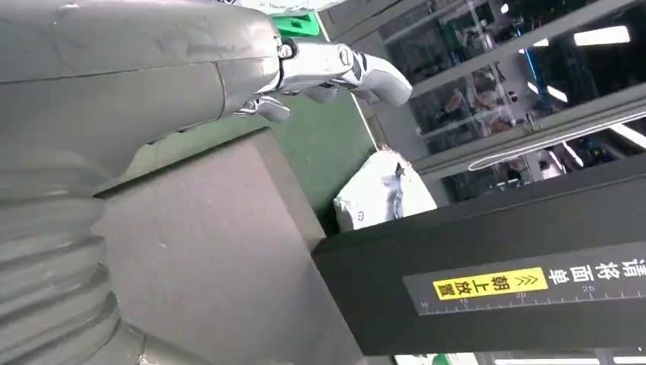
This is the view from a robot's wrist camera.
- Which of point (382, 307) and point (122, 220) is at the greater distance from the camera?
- Point (382, 307)
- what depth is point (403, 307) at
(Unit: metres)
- 0.292 metres
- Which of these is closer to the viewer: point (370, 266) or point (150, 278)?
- Point (150, 278)
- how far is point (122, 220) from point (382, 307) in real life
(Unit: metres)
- 0.226 metres
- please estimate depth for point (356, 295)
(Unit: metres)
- 0.310 metres
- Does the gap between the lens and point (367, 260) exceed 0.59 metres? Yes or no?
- No
